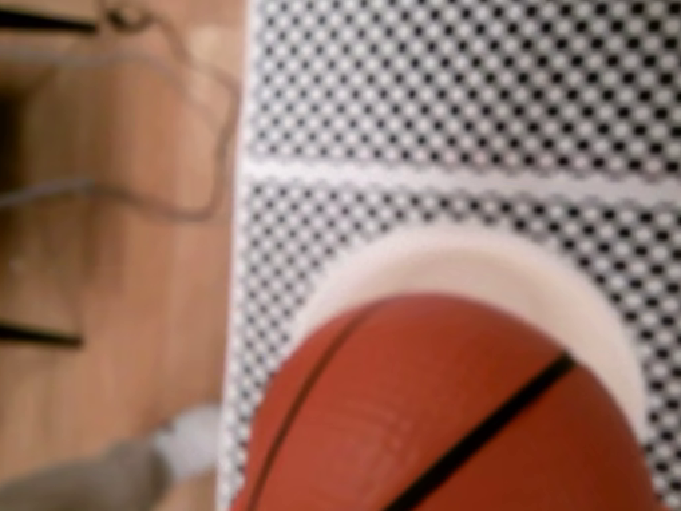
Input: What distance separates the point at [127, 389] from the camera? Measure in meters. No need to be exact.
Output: 1.03 m from the camera.
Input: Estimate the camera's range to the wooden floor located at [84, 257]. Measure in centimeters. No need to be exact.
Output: Maybe 105 cm.
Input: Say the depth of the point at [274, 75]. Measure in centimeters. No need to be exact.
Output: 23 cm or so.
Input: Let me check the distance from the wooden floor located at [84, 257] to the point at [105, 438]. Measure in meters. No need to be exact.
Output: Around 0.41 m, point to point.
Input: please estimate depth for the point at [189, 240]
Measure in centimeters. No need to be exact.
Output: 96 cm, roughly.
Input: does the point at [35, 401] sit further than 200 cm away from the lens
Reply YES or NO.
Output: NO
